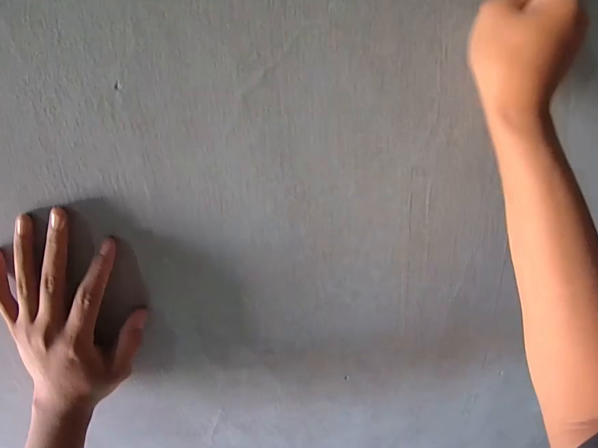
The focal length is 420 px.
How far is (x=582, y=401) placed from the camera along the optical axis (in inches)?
8.78

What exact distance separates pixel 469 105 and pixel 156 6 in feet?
0.771

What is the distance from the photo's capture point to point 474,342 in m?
0.452

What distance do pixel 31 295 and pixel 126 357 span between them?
0.096 metres

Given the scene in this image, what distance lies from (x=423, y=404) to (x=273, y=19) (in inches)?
18.84

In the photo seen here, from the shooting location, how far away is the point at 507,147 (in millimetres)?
243

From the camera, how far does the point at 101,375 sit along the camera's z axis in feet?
0.999

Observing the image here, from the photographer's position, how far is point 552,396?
0.250 metres

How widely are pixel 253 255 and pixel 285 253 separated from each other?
25mm

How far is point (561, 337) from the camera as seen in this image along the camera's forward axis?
23.6 centimetres

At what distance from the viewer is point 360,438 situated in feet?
1.640

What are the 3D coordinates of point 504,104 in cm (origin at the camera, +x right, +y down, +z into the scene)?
(12.6, -7.5, 23.3)

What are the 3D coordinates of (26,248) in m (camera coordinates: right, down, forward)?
(-0.199, 0.020, 0.258)

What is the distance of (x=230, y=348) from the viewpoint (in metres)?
0.362

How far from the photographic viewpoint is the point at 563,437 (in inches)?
9.24

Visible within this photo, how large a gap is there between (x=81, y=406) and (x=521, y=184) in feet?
1.252

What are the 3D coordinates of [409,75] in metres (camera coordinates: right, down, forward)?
(0.074, -0.103, 0.271)
